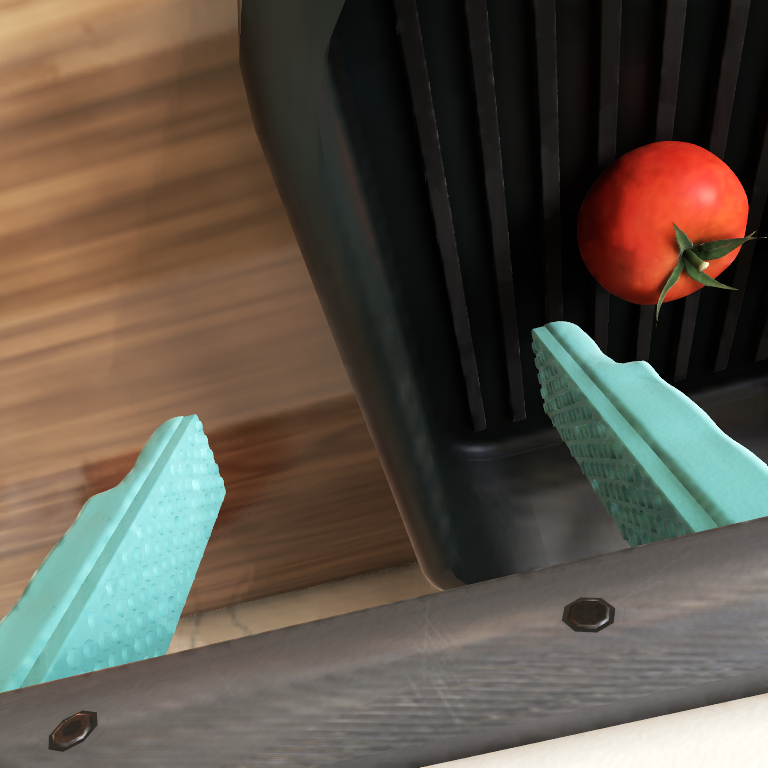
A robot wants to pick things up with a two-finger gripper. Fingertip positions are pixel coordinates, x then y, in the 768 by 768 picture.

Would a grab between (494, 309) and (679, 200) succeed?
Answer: No

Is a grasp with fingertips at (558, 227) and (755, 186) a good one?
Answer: Yes

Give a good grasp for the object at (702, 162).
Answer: [[564, 279], [757, 149]]

